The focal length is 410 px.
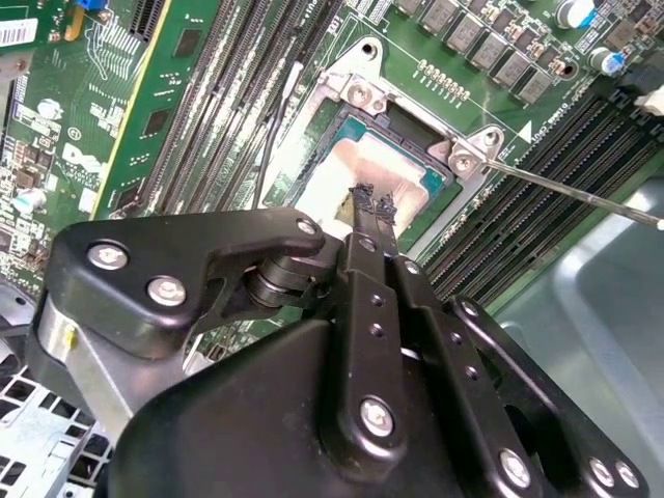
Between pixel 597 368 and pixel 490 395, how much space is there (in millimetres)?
92

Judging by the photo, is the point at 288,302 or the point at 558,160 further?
the point at 558,160

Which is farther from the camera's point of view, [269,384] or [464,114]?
[464,114]

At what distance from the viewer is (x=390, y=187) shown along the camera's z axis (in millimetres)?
160

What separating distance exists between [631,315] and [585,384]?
1.15 inches

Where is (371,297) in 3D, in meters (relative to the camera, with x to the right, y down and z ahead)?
(0.009, 0.011, 0.094)

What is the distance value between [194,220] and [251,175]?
78 mm

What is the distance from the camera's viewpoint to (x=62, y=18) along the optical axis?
0.410ft

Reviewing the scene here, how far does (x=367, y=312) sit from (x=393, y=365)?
1.5 centimetres

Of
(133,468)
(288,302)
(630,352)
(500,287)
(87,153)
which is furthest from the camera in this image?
(500,287)

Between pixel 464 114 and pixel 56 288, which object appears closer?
pixel 56 288

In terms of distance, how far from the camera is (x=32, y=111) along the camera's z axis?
16.0 cm

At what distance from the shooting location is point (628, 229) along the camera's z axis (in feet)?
0.54

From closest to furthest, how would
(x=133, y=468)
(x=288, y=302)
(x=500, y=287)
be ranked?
(x=133, y=468)
(x=288, y=302)
(x=500, y=287)

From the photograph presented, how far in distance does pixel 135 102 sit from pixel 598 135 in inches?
6.23

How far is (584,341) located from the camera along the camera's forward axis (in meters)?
0.15

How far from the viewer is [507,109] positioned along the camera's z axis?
0.15 metres

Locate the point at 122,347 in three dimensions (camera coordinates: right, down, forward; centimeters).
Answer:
(-3.4, 1.7, 6.7)

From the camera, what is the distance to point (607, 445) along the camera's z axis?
88 millimetres

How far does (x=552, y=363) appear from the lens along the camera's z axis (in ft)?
0.53

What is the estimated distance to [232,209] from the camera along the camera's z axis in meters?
0.17

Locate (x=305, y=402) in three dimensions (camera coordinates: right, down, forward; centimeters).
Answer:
(-0.4, 2.5, 6.7)

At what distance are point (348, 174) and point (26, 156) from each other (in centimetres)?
13.3
